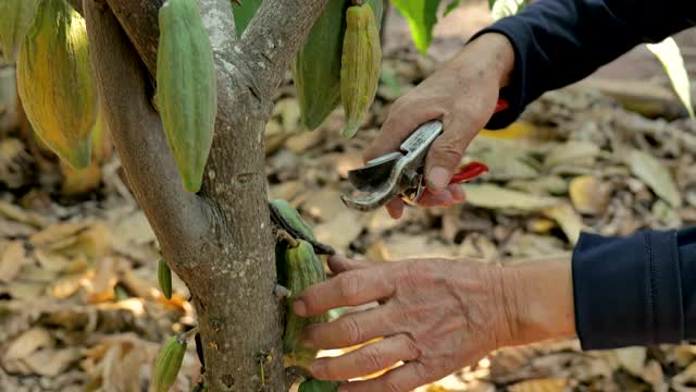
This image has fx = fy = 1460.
Measure the straight-line distance from the small cacao pod at column 297, row 282 to the navy jacket cuff at column 628, row 290. A rough figure will do.
=> A straight line from the small cacao pod at column 297, row 282 to the navy jacket cuff at column 628, row 290 would be 1 foot long.
Which would be longer on a tape measure, the pruning shears at column 404, row 172 or the small cacao pod at column 297, row 282?
=> In actual size, the bigger of the small cacao pod at column 297, row 282 and the pruning shears at column 404, row 172 is the pruning shears.
I want to know how far the small cacao pod at column 297, row 282 is from the camera. A rough figure will do.
=> The camera sees the small cacao pod at column 297, row 282 at a depth of 5 feet.
I'd like the distance from the camera to the pruning shears at column 404, row 172. A rough figure will do.
=> The picture puts the pruning shears at column 404, row 172 at a depth of 5 feet.
How far away from the viewer does the navy jacket cuff at column 628, row 290 sit? A rough figure will do.
=> The estimated depth of the navy jacket cuff at column 628, row 290 from the camera is 5 feet.
